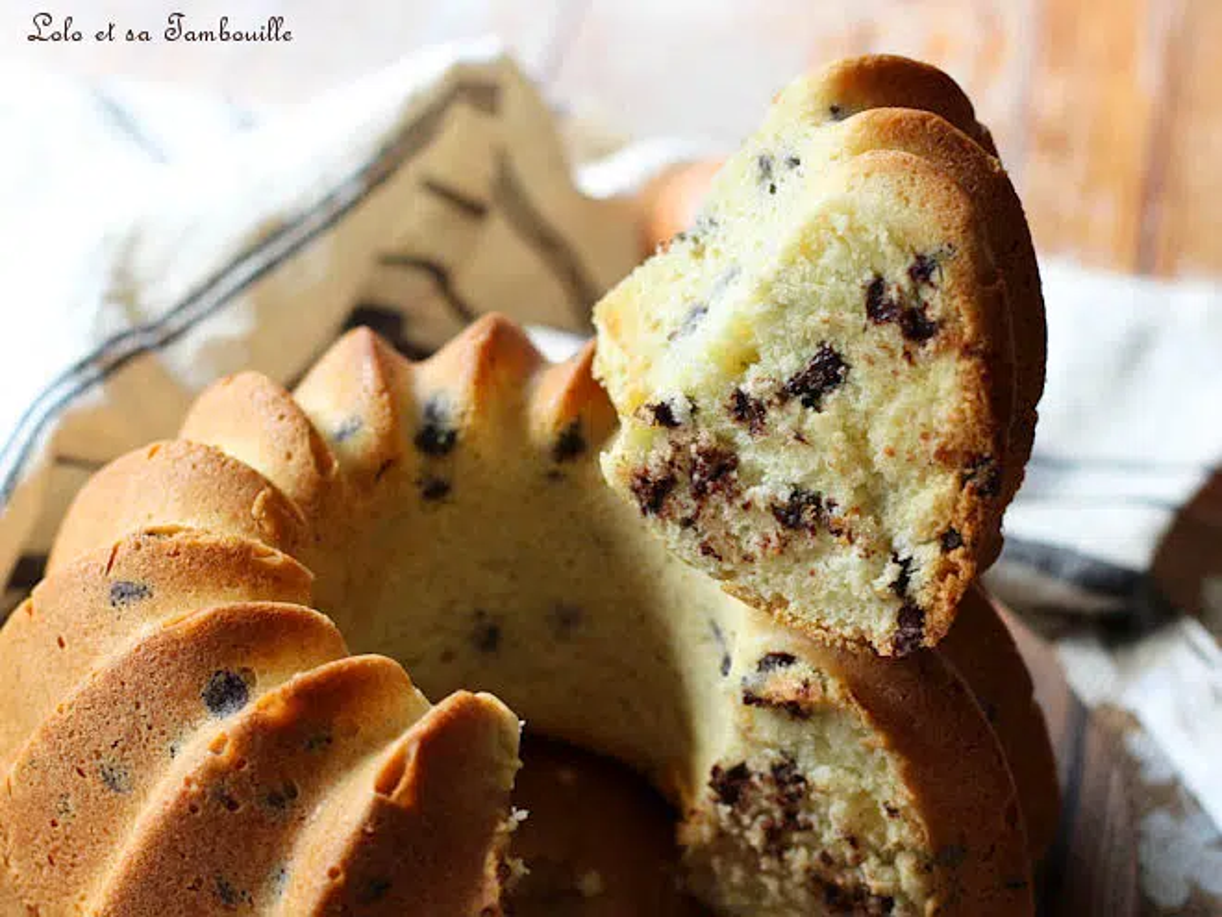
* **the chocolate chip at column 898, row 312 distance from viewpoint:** 34.9 centimetres
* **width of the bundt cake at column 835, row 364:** 6.9 centimetres
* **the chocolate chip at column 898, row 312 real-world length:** 1.2 centimetres
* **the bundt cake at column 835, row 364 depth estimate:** 35.5 centimetres
